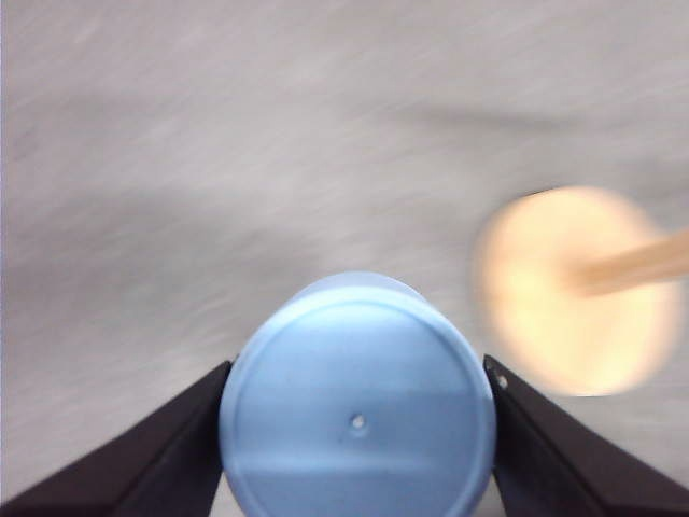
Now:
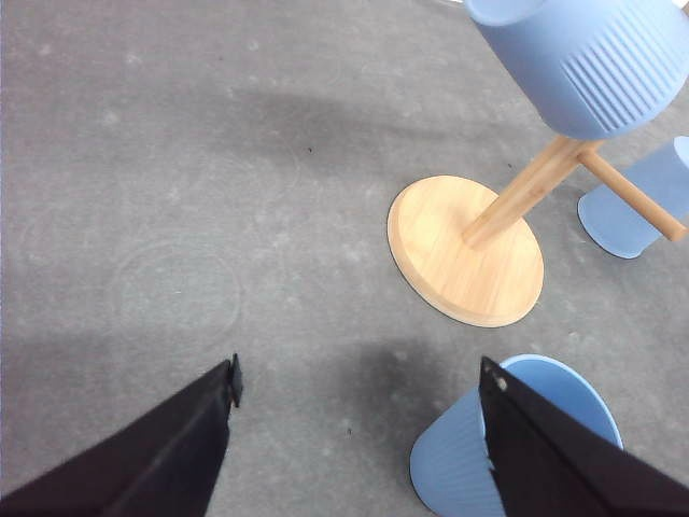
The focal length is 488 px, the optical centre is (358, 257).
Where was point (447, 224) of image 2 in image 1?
[549, 265]
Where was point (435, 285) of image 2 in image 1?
[527, 353]
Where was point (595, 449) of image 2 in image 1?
on the gripper
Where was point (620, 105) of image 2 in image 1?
out of view
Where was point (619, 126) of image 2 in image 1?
out of view
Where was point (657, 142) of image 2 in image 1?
out of view
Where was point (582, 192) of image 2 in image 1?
out of view
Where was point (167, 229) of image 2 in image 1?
[218, 285]
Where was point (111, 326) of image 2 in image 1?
hidden
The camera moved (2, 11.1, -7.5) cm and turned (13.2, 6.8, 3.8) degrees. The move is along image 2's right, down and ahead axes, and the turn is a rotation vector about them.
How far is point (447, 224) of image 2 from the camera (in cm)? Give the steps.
Same point in image 1: (549, 265)
Lens distortion: small
Corrected for the turn = (549, 265) rotated by (-13.2, -6.8, -3.8) degrees = (493, 367)
Parallax in y = 367 − 224 = 143 px
Pixels from centre = 367 − 257 = 110 px
Depth = (focal length × move down − pixels from centre × move ahead) / parallax = (488 × 11.1 − 110 × (-7.5)) / 143 = (5416.8 − (-825)) / 143 = 6241.8 / 143 = 43.6 cm
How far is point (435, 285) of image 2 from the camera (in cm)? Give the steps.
Same point in image 1: (527, 353)
Lens distortion: small
Corrected for the turn = (527, 353) rotated by (-13.2, -6.8, -3.8) degrees = (484, 461)
Parallax in y = 461 − 285 = 176 px
Pixels from centre = 461 − 257 = 204 px
Depth = (focal length × move down − pixels from centre × move ahead) / parallax = (488 × 11.1 − 204 × (-7.5)) / 176 = (5416.8 − (-1530)) / 176 = 6946.8 / 176 = 39.5 cm
